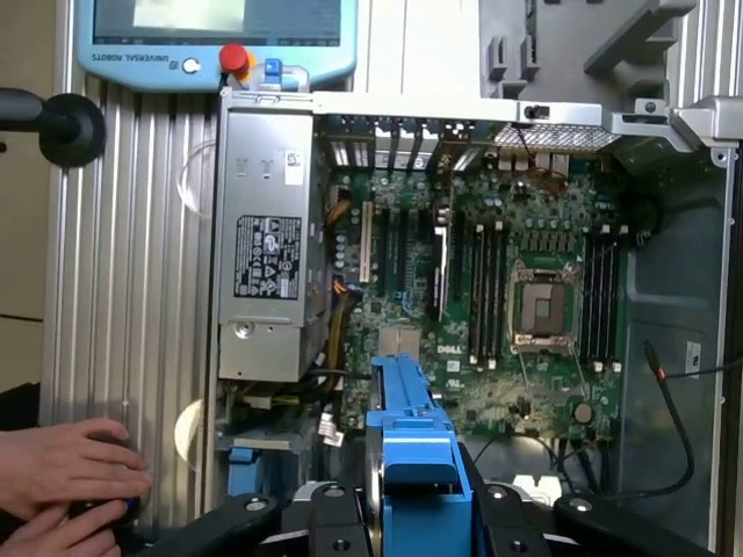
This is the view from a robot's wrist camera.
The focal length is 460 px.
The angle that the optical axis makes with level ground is 89 degrees.
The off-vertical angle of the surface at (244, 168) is 88 degrees.
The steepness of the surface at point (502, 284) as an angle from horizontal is 13 degrees.
